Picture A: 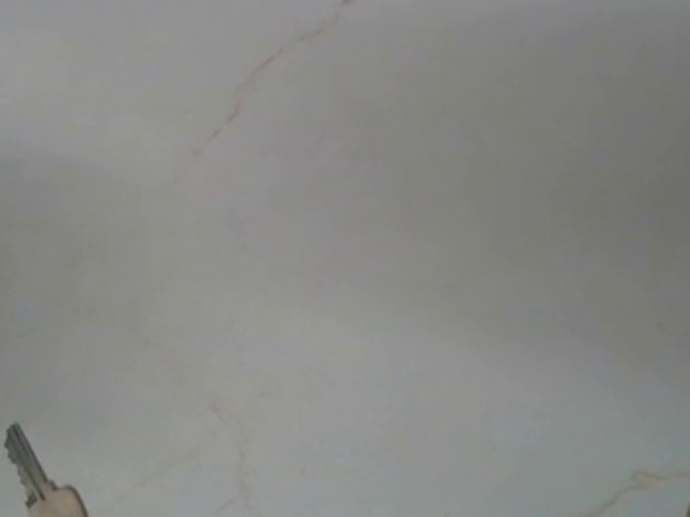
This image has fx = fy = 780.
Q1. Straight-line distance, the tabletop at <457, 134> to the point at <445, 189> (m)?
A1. Straight line: 0.017 meters.

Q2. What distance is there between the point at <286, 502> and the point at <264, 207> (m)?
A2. Roughly 0.089 meters in a straight line.

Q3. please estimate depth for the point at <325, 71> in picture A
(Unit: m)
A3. It's roughly 0.247 meters from the lens.

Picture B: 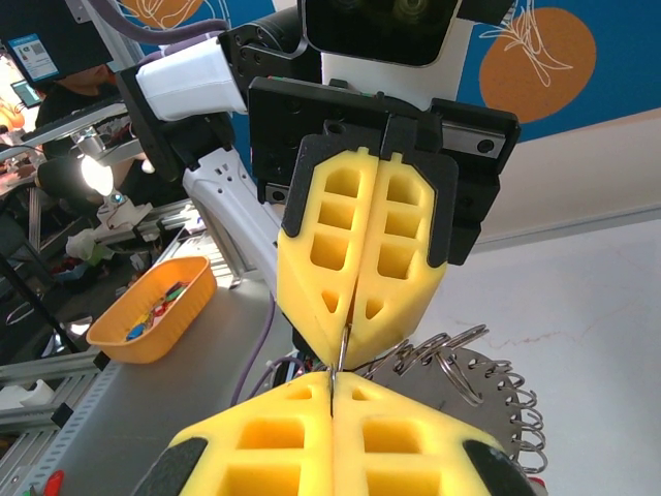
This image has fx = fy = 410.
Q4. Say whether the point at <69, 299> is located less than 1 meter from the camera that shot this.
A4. No.

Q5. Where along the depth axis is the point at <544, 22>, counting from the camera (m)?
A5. I'd say 0.567 meters.

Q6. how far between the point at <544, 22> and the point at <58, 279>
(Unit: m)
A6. The distance is about 3.603 meters.

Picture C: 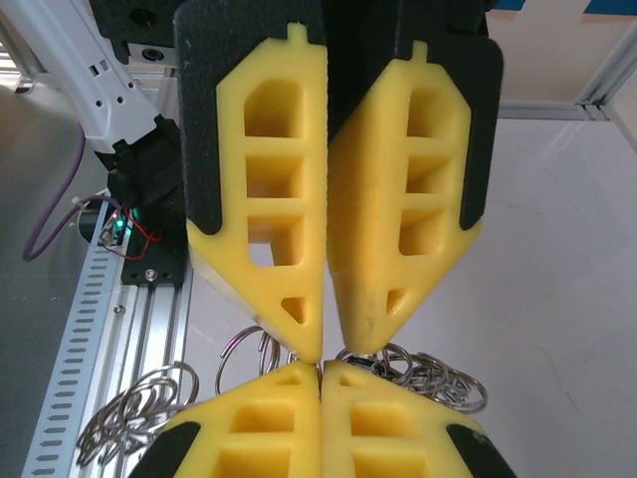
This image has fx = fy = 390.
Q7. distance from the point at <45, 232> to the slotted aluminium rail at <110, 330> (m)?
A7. 0.166 meters

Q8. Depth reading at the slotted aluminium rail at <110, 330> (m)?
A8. It's about 0.424 meters away.

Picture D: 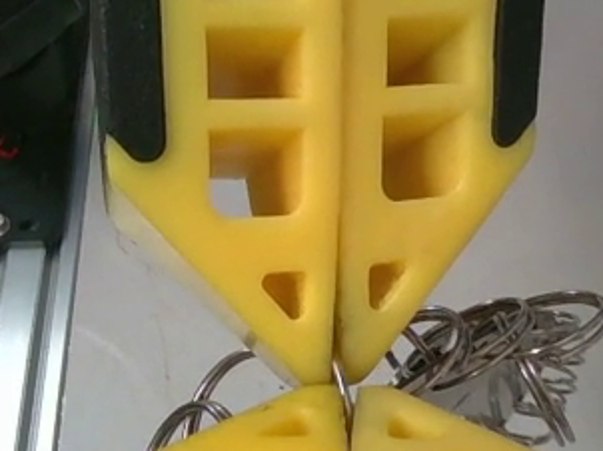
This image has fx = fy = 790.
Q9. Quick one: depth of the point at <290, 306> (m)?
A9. Maybe 0.095 meters.

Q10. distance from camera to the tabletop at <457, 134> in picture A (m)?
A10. Looks like 0.222 meters.

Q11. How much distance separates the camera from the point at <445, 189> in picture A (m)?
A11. I'd estimate 0.220 meters.

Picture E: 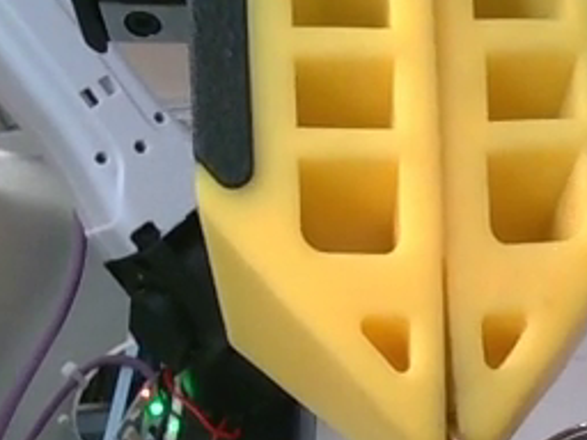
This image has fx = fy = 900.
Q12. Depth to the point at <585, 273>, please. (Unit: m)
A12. Roughly 0.093 meters from the viewpoint.

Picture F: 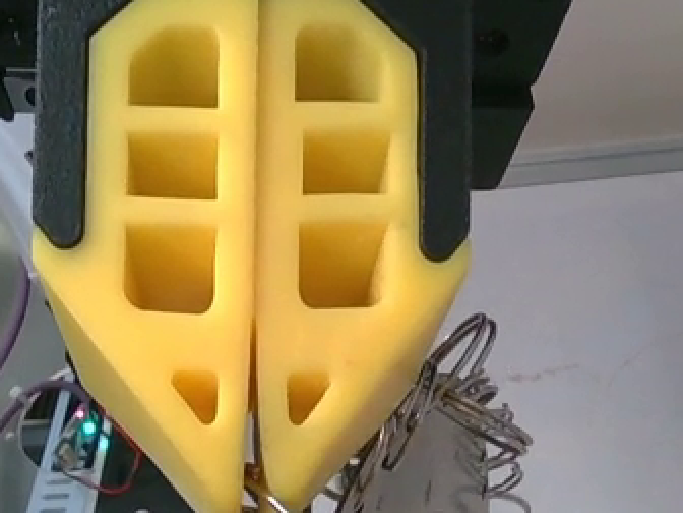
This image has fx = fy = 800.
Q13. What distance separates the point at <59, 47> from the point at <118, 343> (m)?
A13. Straight line: 0.035 meters.

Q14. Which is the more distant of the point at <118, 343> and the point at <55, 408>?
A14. The point at <55, 408> is deeper.

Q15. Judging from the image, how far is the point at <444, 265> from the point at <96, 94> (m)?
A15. I get 0.044 meters.

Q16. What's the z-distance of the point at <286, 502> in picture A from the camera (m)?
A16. 0.220 meters.

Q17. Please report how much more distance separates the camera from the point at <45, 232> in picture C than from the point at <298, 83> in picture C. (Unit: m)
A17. Roughly 0.410 meters.

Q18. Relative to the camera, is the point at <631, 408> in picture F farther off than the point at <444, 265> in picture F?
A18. Yes.

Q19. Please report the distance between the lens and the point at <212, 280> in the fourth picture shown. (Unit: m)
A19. 0.088 meters from the camera.

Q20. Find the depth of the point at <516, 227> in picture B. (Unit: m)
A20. It's about 0.755 meters away.

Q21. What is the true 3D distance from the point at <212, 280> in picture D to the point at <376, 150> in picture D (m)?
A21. Just about 0.024 meters.

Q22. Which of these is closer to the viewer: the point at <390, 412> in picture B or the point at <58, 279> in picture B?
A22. The point at <390, 412> in picture B is closer.

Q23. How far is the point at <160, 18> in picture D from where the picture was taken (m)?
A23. Close to 0.081 meters.

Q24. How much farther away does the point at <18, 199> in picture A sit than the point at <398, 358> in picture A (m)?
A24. Roughly 0.084 meters.

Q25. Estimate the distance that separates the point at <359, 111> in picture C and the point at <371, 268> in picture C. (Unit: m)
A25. About 0.037 meters, straight-line.

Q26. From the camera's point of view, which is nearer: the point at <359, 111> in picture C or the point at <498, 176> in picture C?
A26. I'd say the point at <359, 111> in picture C.

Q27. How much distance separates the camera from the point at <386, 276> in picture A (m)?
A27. 0.222 meters.

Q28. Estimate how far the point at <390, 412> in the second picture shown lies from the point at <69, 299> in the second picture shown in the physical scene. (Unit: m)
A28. About 3.543 meters apart.

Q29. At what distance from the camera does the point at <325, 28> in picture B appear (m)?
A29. I'd estimate 0.135 meters.

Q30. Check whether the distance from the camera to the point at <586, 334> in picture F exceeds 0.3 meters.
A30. Yes.

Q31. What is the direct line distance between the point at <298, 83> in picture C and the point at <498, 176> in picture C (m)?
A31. Roughly 0.600 meters.

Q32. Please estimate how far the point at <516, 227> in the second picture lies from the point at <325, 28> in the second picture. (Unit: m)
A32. About 0.714 meters, straight-line.

